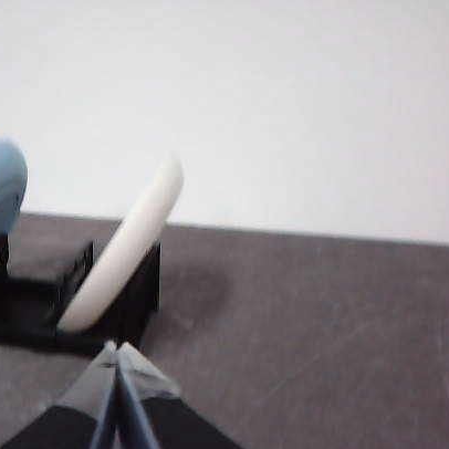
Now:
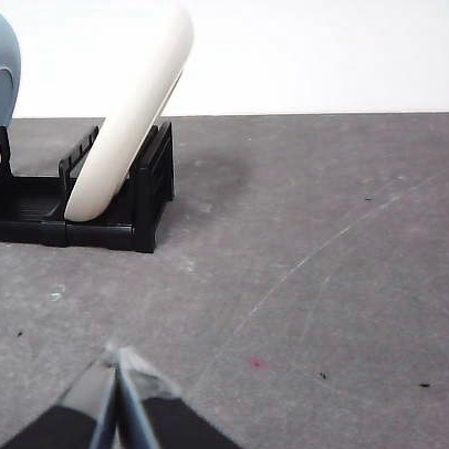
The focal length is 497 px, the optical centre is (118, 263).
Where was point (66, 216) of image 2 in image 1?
[60, 327]
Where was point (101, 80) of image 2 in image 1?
[96, 186]
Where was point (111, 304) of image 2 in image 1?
hidden
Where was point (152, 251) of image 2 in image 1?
hidden
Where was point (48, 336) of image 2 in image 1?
out of view
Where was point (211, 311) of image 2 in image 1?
hidden
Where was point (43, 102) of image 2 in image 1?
[41, 200]
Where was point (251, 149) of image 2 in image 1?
[232, 265]
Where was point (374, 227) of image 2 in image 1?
[341, 357]
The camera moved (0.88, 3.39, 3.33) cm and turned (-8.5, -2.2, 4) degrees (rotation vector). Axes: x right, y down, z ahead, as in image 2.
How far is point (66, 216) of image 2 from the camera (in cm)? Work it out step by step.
Match in image 1: (60, 327)
Lens distortion: small
Without the rotation = (60, 327) rotated by (8.5, 2.2, -4) degrees = (82, 256)
Shift in y = 256 - 216 = 40 px
Pixels from centre = 256 - 263 = -7 px
Depth = (focal length * move down - pixels from centre * move ahead) / shift = (497 * 3.39 - (-7) * 3.33) / 40 = (1684.83 - (-23.31)) / 40 = 1708.14 / 40 = 42.7 cm
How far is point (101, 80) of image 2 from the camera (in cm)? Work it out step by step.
Match in image 1: (96, 186)
Lens distortion: small
Without the rotation = (96, 186) rotated by (8.5, 2.2, -4) degrees = (107, 109)
Shift in y = 109 - 80 = 29 px
Pixels from centre = 109 - 263 = -154 px
Depth = (focal length * move down - pixels from centre * move ahead) / shift = (497 * 3.39 - (-154) * 3.33) / 29 = (1684.83 - (-512.82)) / 29 = 2197.65 / 29 = 75.8 cm
